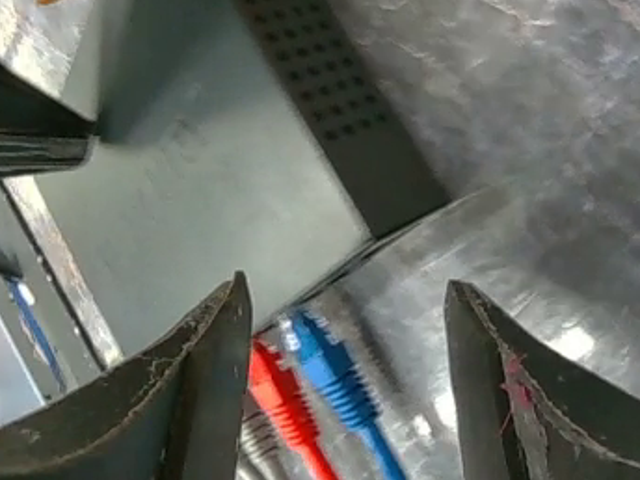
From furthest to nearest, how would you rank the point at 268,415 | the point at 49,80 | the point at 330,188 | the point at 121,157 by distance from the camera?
the point at 49,80 > the point at 268,415 > the point at 121,157 > the point at 330,188

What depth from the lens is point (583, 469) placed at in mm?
63

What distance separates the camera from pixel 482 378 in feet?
0.358

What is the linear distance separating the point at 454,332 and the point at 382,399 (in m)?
0.071

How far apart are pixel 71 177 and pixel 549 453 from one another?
0.213 m

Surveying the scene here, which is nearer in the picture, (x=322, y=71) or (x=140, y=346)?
(x=322, y=71)

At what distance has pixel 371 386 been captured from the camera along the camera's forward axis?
20.6cm

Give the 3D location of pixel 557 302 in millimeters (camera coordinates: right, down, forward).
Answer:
(48, 13, 146)

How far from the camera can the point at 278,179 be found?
16.0 centimetres

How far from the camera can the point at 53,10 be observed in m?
0.278

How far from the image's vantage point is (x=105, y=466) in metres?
0.068

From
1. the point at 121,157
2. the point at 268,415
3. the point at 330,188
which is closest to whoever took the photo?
the point at 330,188

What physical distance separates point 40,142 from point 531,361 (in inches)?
6.12

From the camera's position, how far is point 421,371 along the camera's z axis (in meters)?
0.187

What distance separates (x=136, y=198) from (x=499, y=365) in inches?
5.76

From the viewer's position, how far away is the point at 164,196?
205mm

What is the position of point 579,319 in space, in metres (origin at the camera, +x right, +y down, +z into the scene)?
(0.052, 0.016, 0.143)

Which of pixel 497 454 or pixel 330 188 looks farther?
pixel 330 188

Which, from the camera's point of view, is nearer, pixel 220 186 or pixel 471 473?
pixel 471 473

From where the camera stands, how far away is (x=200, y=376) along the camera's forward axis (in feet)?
0.336

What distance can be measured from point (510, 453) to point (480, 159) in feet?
0.235

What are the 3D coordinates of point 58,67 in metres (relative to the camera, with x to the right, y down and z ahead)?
(-0.105, -0.069, 0.294)

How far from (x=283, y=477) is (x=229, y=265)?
0.084 metres
